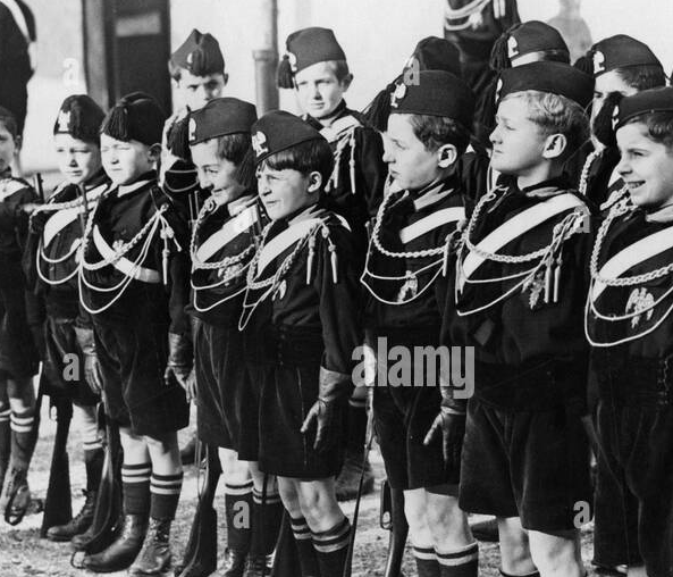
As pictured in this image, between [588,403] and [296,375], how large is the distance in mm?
1296

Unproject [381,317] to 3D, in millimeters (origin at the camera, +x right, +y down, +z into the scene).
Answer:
(136, 87, 5940)

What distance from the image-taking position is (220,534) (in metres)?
7.98

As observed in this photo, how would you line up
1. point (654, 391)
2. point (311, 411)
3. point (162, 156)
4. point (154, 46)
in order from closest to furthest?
point (654, 391)
point (311, 411)
point (162, 156)
point (154, 46)

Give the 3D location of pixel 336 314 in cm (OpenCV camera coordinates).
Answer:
(0, 8, 599)

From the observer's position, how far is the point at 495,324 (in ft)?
17.8

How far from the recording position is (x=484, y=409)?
549 centimetres

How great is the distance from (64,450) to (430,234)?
7.82 feet

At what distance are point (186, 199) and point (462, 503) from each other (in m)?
2.04

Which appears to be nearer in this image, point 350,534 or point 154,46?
point 350,534

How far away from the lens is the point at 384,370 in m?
5.91

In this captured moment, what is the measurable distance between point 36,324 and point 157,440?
88 centimetres

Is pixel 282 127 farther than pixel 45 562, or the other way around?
pixel 45 562

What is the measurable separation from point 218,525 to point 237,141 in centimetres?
175

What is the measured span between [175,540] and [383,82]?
550cm

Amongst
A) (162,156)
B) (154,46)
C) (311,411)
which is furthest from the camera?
(154,46)

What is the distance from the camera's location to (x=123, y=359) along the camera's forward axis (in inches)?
276

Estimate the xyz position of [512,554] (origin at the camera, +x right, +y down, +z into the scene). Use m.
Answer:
(0.50, 0.76, 5.61)

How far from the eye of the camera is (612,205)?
220 inches

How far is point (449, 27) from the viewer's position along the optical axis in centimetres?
1119

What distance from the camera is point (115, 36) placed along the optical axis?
52.9 ft

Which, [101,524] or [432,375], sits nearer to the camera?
[432,375]

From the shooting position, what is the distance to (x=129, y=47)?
52.8 feet
